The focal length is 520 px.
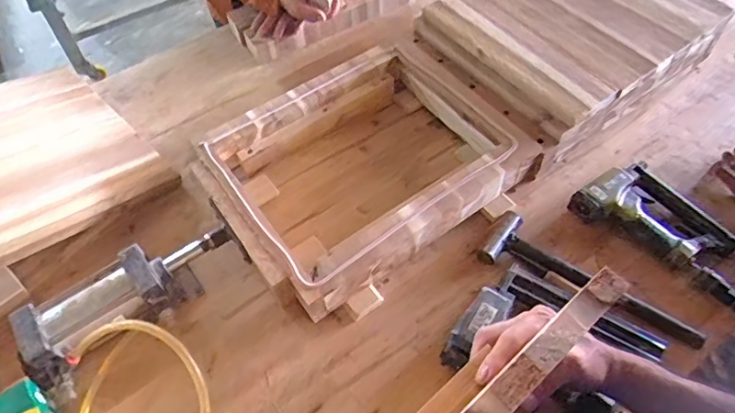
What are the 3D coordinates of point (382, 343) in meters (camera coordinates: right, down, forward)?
(0.020, 0.183, 0.688)

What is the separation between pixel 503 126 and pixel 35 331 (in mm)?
695

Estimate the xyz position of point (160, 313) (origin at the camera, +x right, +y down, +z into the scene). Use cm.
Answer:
(-27.3, 14.1, 68.2)

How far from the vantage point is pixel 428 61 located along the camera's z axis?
2.915 ft

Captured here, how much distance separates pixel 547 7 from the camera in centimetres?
89.2

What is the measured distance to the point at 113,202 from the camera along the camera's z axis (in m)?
0.810

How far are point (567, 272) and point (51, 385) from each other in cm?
68.2

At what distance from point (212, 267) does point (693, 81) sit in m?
0.813

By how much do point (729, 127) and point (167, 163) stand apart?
0.910 meters

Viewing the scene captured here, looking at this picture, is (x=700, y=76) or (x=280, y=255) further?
(x=700, y=76)

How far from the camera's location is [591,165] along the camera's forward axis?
801 millimetres

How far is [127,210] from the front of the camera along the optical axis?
817 mm

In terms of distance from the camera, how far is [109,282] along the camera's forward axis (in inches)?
26.44

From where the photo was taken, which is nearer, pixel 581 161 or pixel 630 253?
pixel 630 253

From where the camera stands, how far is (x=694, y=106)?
2.694 feet

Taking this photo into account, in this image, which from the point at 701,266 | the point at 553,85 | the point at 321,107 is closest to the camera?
the point at 701,266

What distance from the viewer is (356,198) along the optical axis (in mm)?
869

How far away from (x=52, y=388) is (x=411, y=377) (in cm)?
44.9

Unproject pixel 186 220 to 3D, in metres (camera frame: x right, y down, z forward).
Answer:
(-0.295, 0.023, 0.845)

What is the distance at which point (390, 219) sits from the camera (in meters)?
0.689

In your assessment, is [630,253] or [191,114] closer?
[630,253]

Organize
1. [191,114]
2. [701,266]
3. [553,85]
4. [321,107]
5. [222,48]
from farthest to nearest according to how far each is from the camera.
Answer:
[222,48], [191,114], [321,107], [553,85], [701,266]

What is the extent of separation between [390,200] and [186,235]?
0.339 metres
